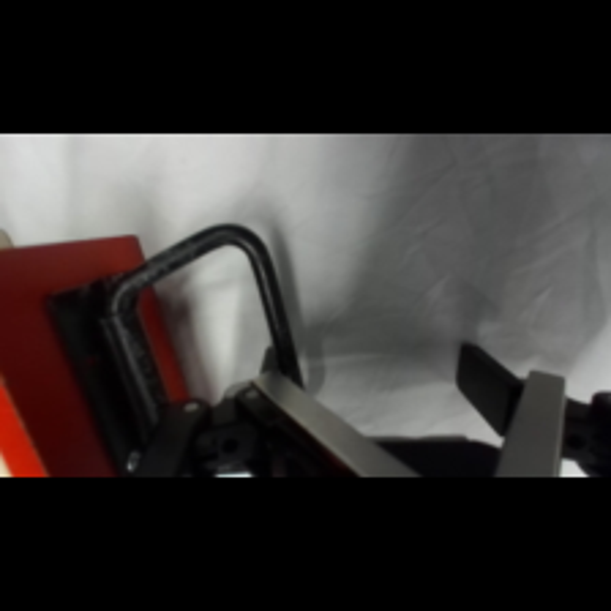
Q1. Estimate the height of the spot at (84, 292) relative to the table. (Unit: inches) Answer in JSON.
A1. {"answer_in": 1.9}

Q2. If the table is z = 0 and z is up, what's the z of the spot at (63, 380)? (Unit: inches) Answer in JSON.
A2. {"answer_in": 2.7}

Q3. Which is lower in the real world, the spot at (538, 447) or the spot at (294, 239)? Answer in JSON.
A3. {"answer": "spot at (294, 239)"}

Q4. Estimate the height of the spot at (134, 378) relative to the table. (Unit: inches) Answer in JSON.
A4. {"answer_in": 2.0}

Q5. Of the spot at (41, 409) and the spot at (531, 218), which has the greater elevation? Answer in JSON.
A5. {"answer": "spot at (41, 409)"}

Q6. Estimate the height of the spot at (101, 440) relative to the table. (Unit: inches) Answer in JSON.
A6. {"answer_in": 2.6}

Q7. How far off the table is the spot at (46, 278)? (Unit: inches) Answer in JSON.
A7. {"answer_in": 2.3}

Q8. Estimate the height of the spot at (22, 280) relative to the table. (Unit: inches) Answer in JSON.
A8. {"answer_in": 2.6}

